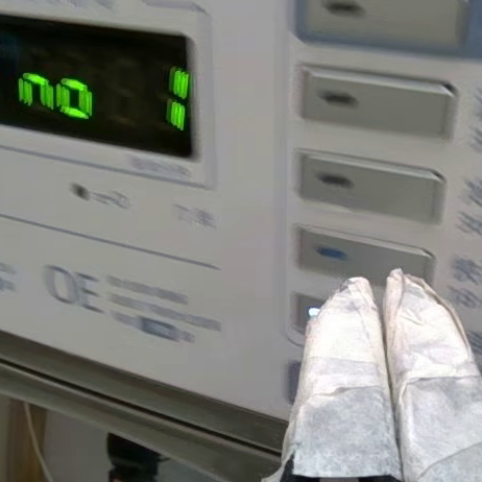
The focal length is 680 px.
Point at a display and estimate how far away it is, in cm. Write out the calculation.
Pixel: (64, 78)
Endpoints: (55, 134), (68, 23)
Size in the image = √((68 - 55)² + (134 - 23)²) = 112 px
Physical size ≈ 2.7 cm
Distance from the camera = focal length · physical size / size in the image = 680 · 2.7 / 112 = 16.4 cm
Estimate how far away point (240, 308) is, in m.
0.169
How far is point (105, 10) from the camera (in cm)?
14.7
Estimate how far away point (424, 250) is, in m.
0.142
